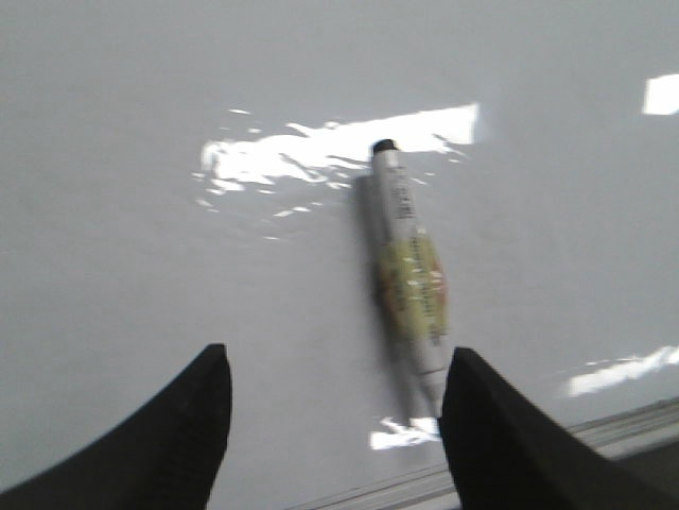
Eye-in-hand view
Question: Please report the left/right offset of the marker from the gripper. Report lengths in millimeters. A rough figure will do. Return JSON. Count right as positive.
Answer: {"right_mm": 33}

Question: Along the gripper's pointing direction, would the marker lie beyond a 70 millimeters advance? Return JSON.
Answer: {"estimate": true}

